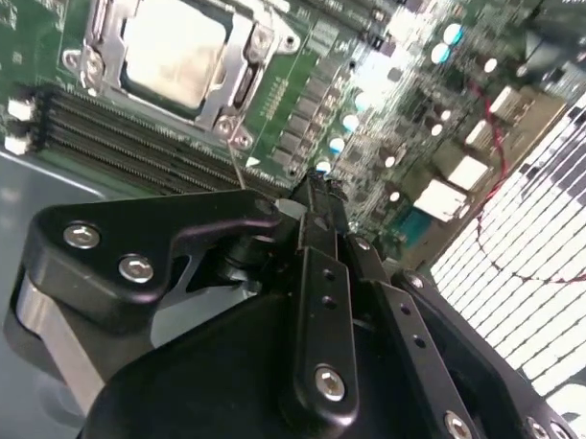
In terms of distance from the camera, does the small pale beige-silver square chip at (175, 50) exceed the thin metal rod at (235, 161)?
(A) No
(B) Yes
(A) No
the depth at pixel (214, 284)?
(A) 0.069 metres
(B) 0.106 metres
(B) 0.106 metres
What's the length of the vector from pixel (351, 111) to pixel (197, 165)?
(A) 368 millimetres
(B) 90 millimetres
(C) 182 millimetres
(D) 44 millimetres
(B) 90 millimetres
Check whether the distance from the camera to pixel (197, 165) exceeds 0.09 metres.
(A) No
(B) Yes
(B) Yes
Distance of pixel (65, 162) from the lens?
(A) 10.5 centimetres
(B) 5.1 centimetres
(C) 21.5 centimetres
(C) 21.5 centimetres
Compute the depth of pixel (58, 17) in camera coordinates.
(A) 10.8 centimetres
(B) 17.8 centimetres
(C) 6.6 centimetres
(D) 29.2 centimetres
(B) 17.8 centimetres
